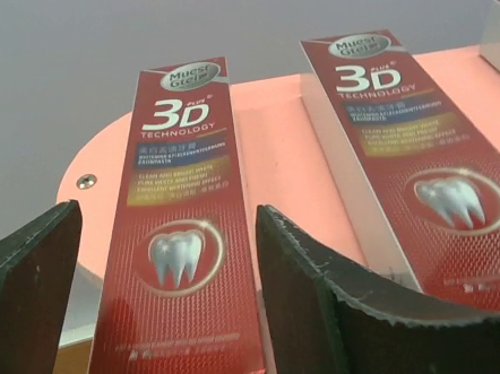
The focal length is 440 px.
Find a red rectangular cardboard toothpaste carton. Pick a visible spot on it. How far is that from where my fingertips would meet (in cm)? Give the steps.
Where the fingertips would meet: pixel (167, 215), depth ≈ 14.8 cm
Red rectangular cardboard toothpaste carton: pixel (447, 220), depth ≈ 15.1 cm
Ahead = object depth − fingertip depth = 15.1 − 14.8 = 0.3 cm
Right of the fingertips ≈ 9.7 cm
Down from the fingertips ≈ 0.3 cm
Total distance = √(ahead² + right² + down²) = √(0.3² + 9.7² + 0.3²) = 9.7 cm
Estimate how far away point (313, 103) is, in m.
0.266
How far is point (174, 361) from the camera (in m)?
0.125
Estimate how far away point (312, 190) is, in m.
0.233
